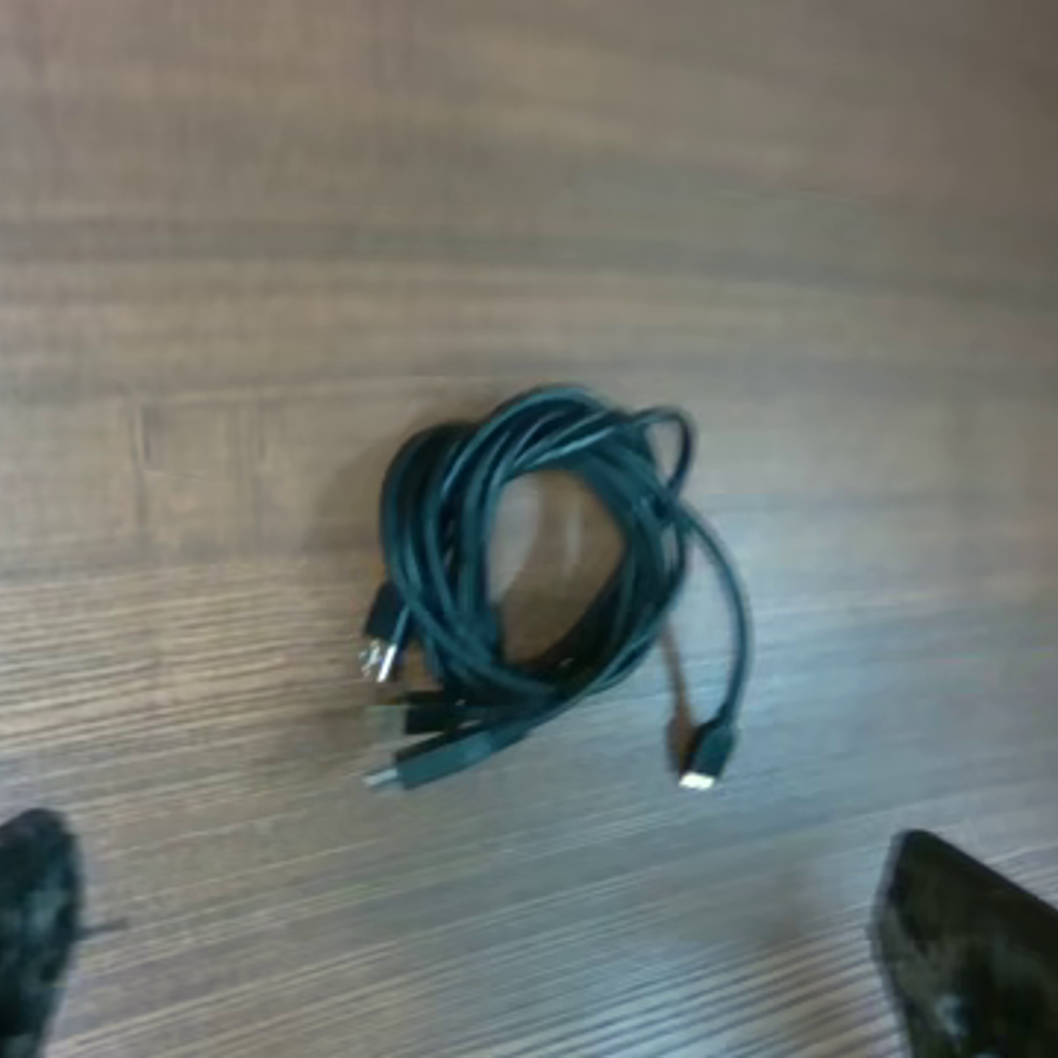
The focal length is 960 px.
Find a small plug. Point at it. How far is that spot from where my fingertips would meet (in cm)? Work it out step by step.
Where the fingertips would meet: at (483, 868), depth ≈ 9.5 cm
Small plug: at (709, 750), depth ≈ 36.8 cm
Forward = object depth - fingertip depth = 36.8 - 9.5 = 27.3 cm
Right of the fingertips ≈ 8.5 cm
Down from the fingertips ≈ 5.1 cm
Distance = √(forward² + right² + down²) = √(27.3² + 8.5² + 5.1²) = 29.0 cm
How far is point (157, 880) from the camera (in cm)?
28.8
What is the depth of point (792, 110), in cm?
43.1
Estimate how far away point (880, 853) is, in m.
0.411
